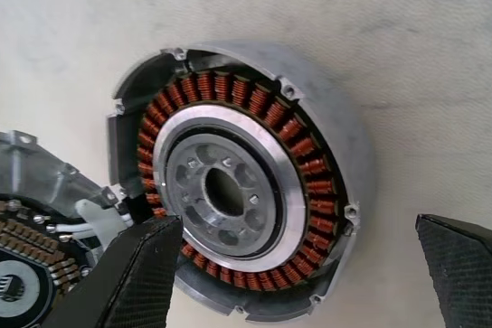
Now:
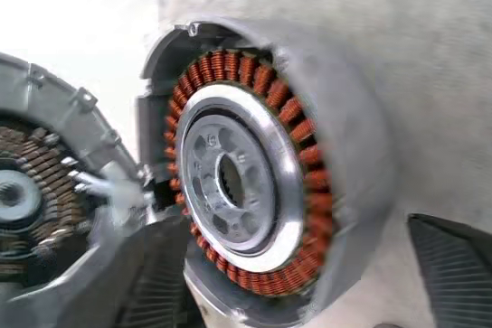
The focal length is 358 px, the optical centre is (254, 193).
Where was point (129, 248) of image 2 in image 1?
on the gripper
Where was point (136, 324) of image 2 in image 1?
on the gripper
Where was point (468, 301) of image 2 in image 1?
on the gripper
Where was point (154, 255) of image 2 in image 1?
on the gripper
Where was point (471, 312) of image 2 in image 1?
on the gripper
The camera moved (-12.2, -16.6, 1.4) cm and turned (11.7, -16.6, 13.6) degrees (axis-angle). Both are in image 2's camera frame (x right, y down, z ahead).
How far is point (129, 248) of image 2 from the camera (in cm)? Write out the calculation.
Match in image 1: it moves with the camera, so can't triangulate
Estimated depth ≈ 7.5 cm
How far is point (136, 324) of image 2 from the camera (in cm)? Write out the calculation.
Match in image 1: it moves with the camera, so can't triangulate
Estimated depth ≈ 6.3 cm
